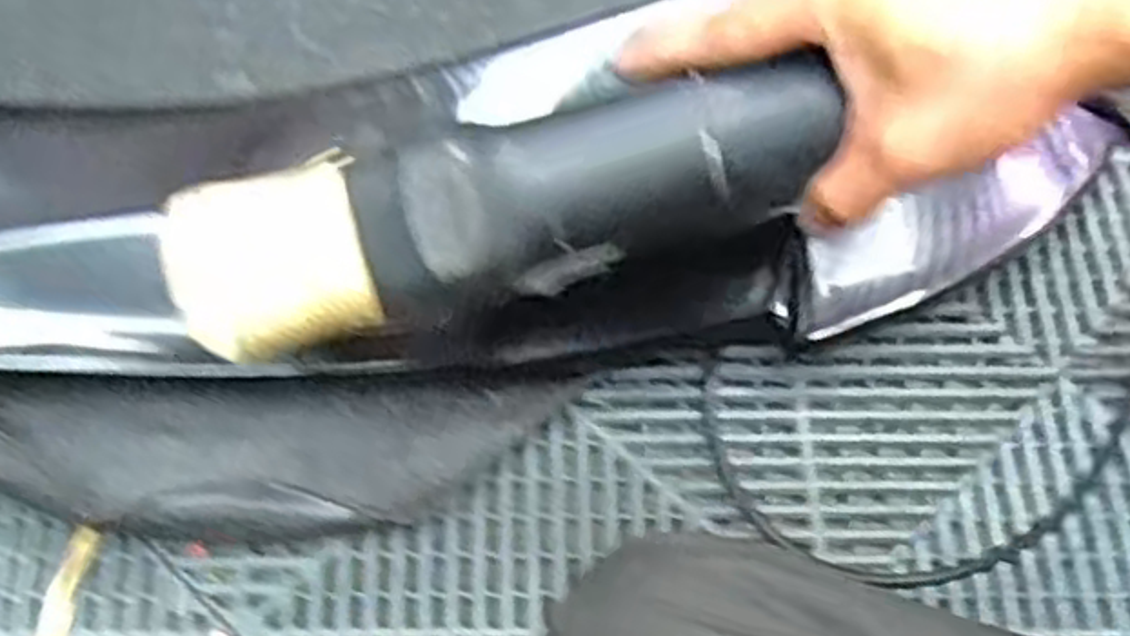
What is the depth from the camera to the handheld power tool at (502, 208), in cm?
41.9
